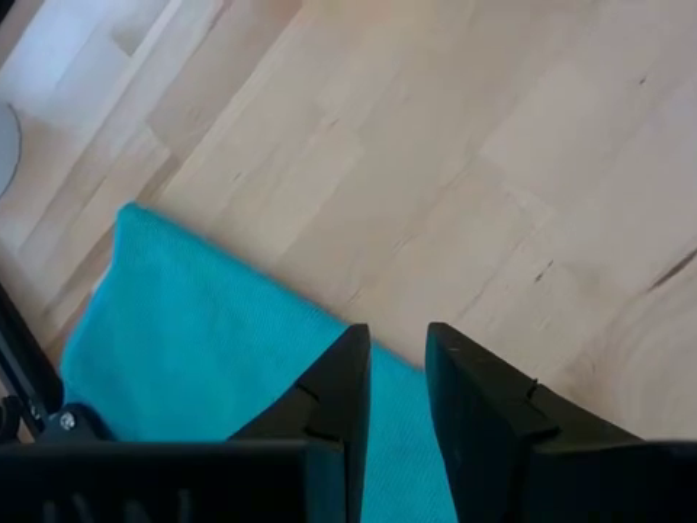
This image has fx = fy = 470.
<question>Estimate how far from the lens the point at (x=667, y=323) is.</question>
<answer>19.0 centimeters</answer>
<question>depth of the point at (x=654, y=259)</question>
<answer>19.5 centimeters</answer>
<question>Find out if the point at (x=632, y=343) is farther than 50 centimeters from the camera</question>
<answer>No</answer>
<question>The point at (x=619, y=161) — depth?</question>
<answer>20.4 centimeters</answer>
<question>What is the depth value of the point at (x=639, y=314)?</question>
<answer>19.4 centimeters</answer>
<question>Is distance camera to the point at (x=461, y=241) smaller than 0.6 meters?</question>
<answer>Yes</answer>
